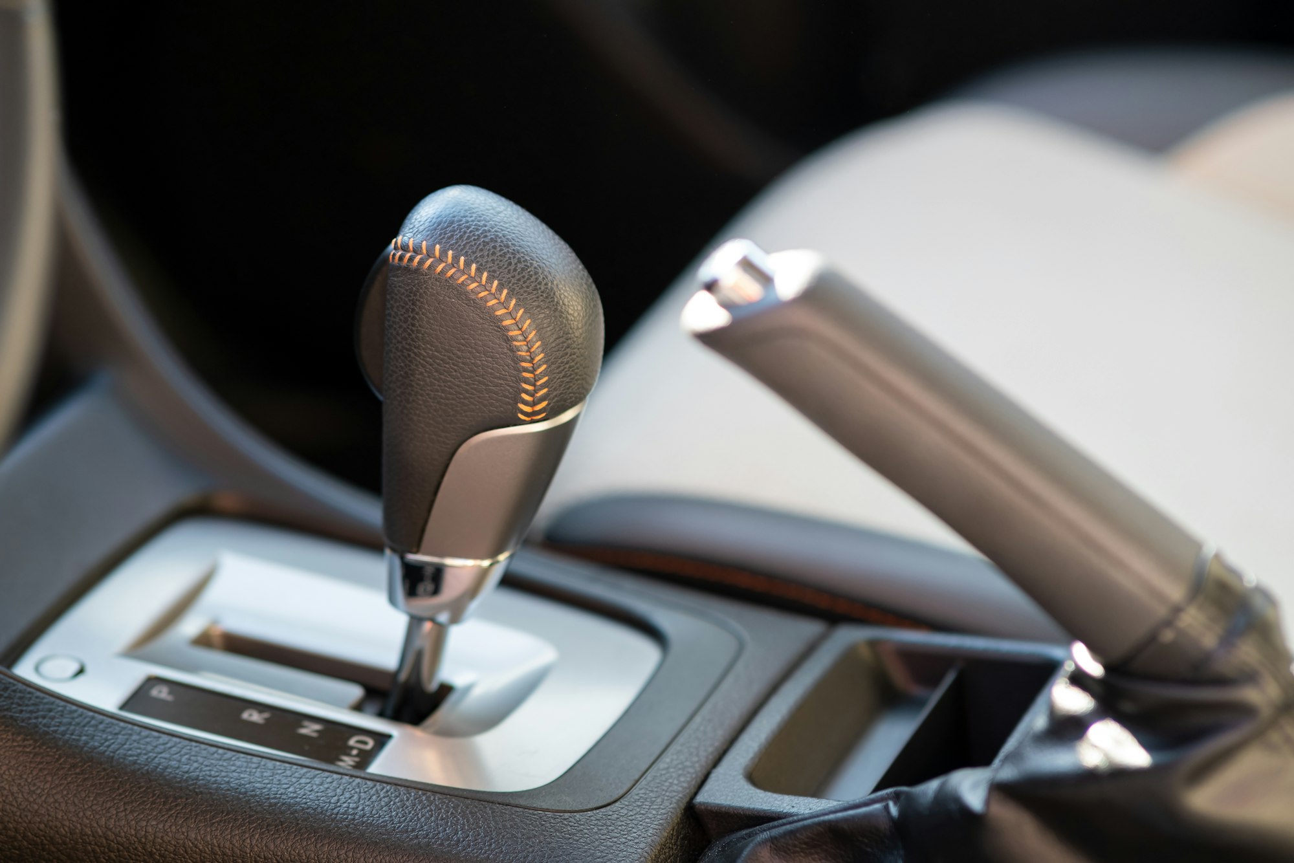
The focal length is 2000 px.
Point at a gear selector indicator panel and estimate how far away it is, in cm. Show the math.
Location: (256, 723)
Endpoints: (132, 695), (378, 752)
Span in pixels = √((378 - 132)² + (752 - 695)²) = 253 px
Real span ≈ 6.7 cm
Distance from the camera = focal length · real span / span in pixels = 2000 · 6.7 / 253 = 53.0 cm
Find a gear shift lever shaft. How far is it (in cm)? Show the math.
Location: (468, 404)
Endpoints: (426, 714), (495, 198)
Span in pixels = √((495 - 426)² + (714 - 198)²) = 521 px
Real span ≈ 12.1 cm
Distance from the camera = focal length · real span / span in pixels = 2000 · 12.1 / 521 = 46.4 cm
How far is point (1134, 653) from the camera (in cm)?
42.2
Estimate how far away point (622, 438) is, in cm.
72.2
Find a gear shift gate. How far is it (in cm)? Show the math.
Location: (349, 631)
Endpoints: (75, 605), (629, 704)
Span in pixels = √((629 - 75)² + (704 - 605)²) = 563 px
Real span ≈ 16.2 cm
Distance from the camera = focal length · real span / span in pixels = 2000 · 16.2 / 563 = 57.5 cm
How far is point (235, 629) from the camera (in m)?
0.59
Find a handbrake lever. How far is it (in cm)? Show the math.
Location: (951, 446)
Endpoints: (706, 260), (1176, 609)
Span in pixels = √((1176 - 706)² + (609 - 260)²) = 585 px
Real span ≈ 12.3 cm
Distance from the camera = focal length · real span / span in pixels = 2000 · 12.3 / 585 = 42.1 cm
